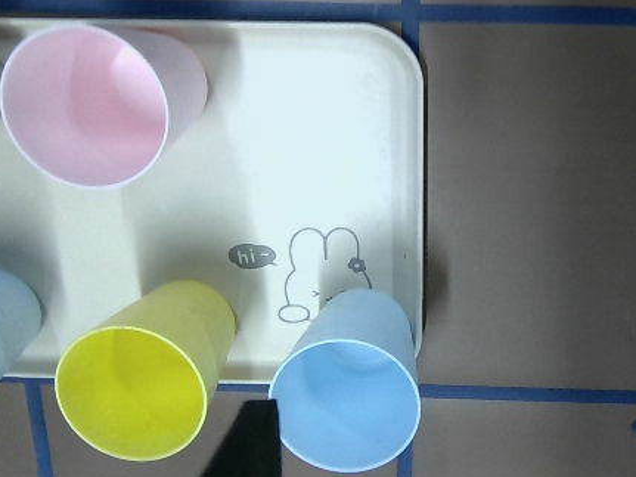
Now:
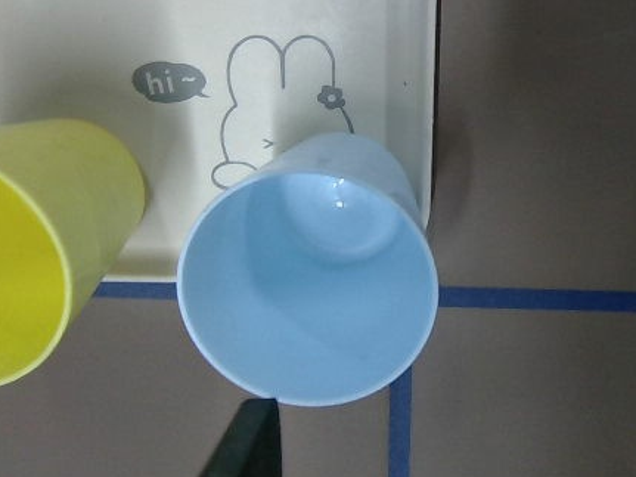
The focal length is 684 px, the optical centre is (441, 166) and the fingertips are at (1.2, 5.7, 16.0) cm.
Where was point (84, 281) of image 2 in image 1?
[210, 391]
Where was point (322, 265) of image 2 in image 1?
[351, 372]
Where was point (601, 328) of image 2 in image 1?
[542, 413]
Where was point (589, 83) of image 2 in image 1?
[526, 255]
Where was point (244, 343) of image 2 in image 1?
[304, 431]
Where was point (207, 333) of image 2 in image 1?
[284, 426]
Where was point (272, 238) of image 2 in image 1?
[319, 359]
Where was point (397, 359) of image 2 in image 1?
[397, 446]
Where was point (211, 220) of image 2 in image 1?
[291, 363]
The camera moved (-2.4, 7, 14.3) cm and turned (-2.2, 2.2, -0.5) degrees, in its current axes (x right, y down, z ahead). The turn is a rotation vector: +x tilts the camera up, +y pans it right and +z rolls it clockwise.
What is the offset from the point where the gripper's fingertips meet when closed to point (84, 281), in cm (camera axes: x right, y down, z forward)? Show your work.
Match in image 1: (210, 391)
Lens distortion: small
Without the rotation = (210, 391) rotated by (2.2, -2.2, 0.5) degrees = (181, 363)
Parallax in x = 181 - 84 = 97 px
Pixels from centre = 181 - 441 = -260 px
Depth = (focal length * move right - pixels from centre * move ahead) / parallax = (684 * (-2.4) - (-260) * 14.3) / 97 = (-1641.6 - (-3718)) / 97 = 2076.4 / 97 = 21.4 cm
Right of the camera = (x - centre x) * depth / focal length = (84 - 441) * 21.4 / 684 = -11.2 cm
Down from the camera = (y - centre y) * depth / focal length = (281 - 166) * 21.4 / 684 = 3.6 cm
Offset = (right, down, depth) - fingertips = (-11.2, 3.6, 21.4) - (1.2, 5.7, 16.0) = (-12.4, -2.1, 5.4) cm
Between the fingers? no
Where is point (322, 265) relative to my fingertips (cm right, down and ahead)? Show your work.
Match in image 1: (351, 372)
Lens distortion: small
Without the rotation = (351, 372) rotated by (2.2, -2.2, 0.5) degrees = (324, 344)
Parallax in y = 344 - 265 = 79 px
Pixels from centre = 344 - 166 = 178 px
Depth = (focal length * move down - pixels from centre * move ahead) / parallax = (684 * 7 - 178 * 14.3) / 79 = (4788 - 2545.4) / 79 = 2242.6 / 79 = 28.4 cm
Right of the camera = (x - centre x) * depth / focal length = (322 - 441) * 28.4 / 684 = -4.9 cm
Down from the camera = (y - centre y) * depth / focal length = (265 - 166) * 28.4 / 684 = 4.1 cm
Offset = (right, down, depth) - fingertips = (-4.9, 4.1, 28.4) - (1.2, 5.7, 16.0) = (-6.1, -1.6, 12.4) cm
Between the fingers? no
